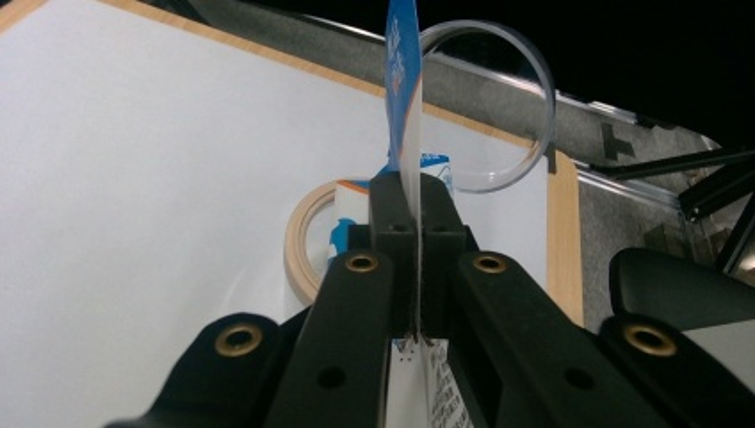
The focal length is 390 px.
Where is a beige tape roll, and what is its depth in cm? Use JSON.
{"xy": [303, 277], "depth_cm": 17.6}
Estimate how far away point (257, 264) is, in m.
0.271
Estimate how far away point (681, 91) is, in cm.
125.8
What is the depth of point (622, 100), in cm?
134.9
